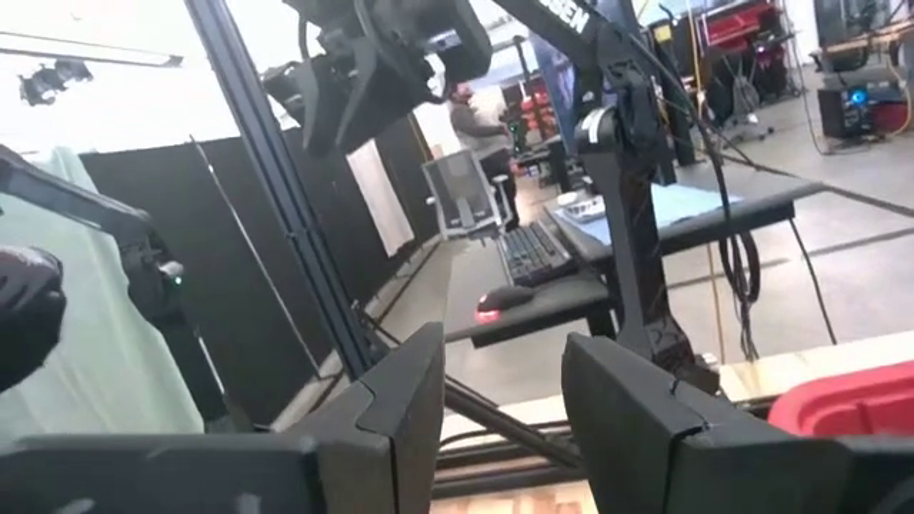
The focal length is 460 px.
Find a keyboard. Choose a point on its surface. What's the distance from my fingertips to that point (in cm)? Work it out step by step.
Where the fingertips would meet: pixel (502, 338), depth ≈ 10.9 cm
Keyboard: pixel (537, 259), depth ≈ 110.9 cm
Ahead = object depth − fingertip depth = 110.9 − 10.9 = 100.0 cm
Right of the fingertips ≈ 18.0 cm
Down from the fingertips ≈ -1.9 cm
Straight-line distance = √(ahead² + right² + down²) = √(100.0² + 18.0² + (-1.9)²) = 101.6 cm
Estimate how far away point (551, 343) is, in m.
2.641
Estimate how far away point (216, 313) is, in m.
2.555
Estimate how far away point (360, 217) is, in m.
4.284
